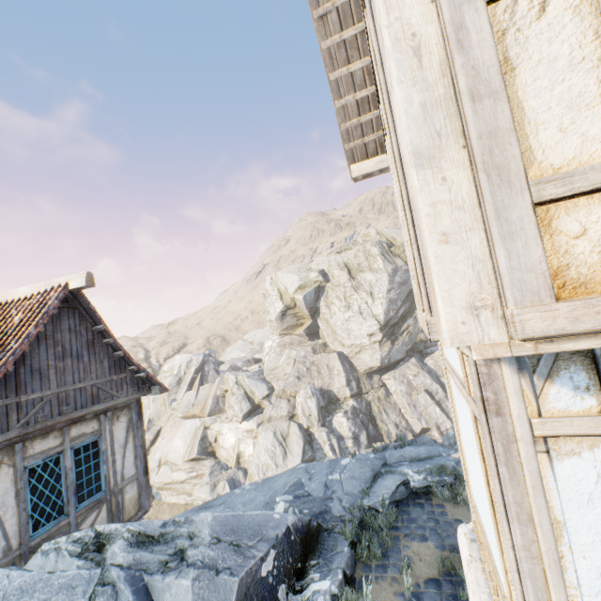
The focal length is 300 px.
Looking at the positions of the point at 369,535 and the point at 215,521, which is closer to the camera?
the point at 215,521

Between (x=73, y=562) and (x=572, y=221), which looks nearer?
(x=572, y=221)

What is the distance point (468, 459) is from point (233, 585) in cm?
341

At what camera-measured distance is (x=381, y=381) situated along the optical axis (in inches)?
1243

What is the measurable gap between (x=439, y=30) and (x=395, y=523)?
760cm

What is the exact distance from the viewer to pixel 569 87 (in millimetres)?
1189

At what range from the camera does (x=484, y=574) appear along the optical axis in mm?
3562

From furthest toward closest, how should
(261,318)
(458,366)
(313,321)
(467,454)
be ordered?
(261,318) → (313,321) → (467,454) → (458,366)

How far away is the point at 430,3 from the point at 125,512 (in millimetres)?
10194

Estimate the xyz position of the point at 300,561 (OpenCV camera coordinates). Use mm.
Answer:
(8, 4407, 5082)

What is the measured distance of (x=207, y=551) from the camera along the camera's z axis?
4.17 m

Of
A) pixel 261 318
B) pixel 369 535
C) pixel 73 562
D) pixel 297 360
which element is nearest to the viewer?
pixel 73 562

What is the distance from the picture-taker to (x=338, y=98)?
5.25 m

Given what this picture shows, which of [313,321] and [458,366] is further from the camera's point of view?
[313,321]

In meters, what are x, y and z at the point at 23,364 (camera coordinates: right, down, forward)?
(-5.31, 1.23, 5.75)

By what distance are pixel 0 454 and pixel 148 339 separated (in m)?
65.9

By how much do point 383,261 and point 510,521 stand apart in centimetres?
3320

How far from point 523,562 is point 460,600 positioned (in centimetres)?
406

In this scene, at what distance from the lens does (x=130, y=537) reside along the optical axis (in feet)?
14.9

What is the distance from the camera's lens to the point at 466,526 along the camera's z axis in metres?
4.37

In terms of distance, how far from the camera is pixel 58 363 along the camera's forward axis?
20.9ft

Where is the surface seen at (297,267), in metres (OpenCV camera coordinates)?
(-0.45, -4.54, 40.97)

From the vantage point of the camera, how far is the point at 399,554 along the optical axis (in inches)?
209
